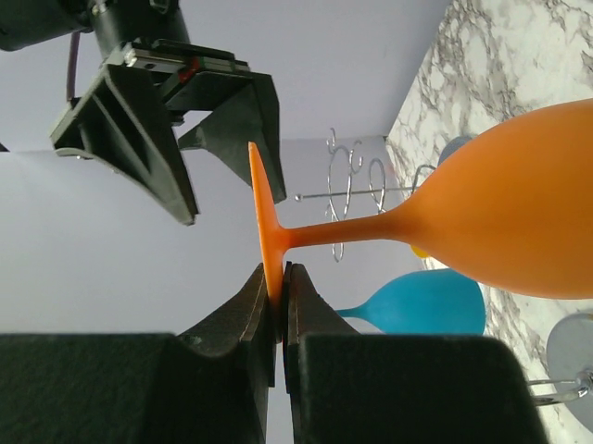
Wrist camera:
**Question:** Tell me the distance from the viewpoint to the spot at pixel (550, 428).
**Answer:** Maybe 50.3 cm.

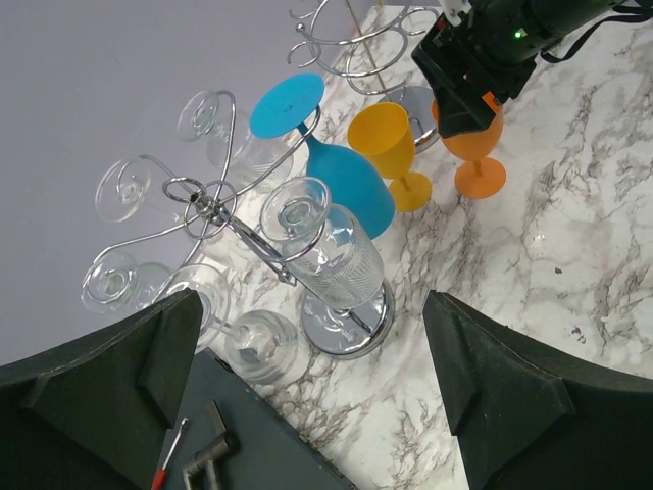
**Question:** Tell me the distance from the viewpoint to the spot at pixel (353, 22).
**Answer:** Maybe 89.9 cm.

